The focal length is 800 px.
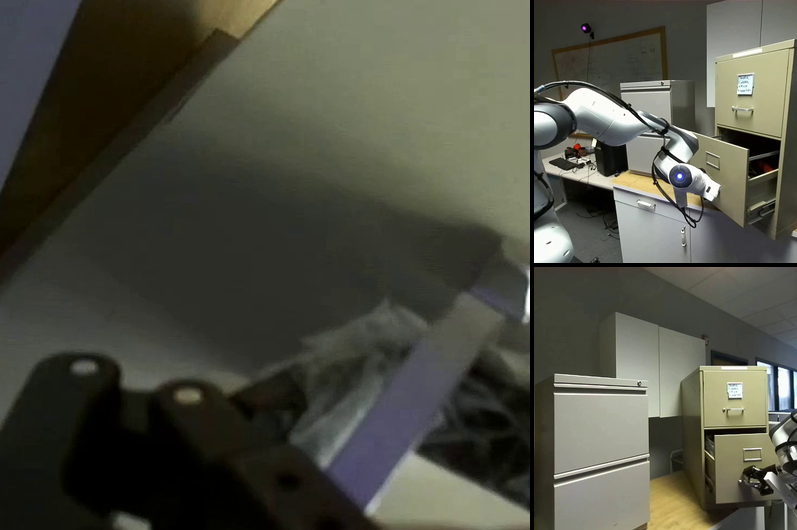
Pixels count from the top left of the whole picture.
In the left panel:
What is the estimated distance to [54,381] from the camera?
0.119m

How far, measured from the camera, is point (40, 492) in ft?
0.316

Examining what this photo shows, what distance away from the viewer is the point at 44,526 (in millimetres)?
91

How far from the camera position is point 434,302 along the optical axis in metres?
0.161

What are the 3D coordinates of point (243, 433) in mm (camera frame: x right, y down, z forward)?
(-3, 23, 111)

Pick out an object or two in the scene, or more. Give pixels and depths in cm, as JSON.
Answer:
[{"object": "silver metal bar handle", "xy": [444, 351], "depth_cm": 14.2}]

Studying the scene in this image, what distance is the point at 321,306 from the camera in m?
0.161

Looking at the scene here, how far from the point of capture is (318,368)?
13.7 cm

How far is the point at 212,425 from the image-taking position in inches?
4.45

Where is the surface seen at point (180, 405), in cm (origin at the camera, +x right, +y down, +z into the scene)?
(-1.3, 2.1, 11.8)

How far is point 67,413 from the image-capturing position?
0.112m
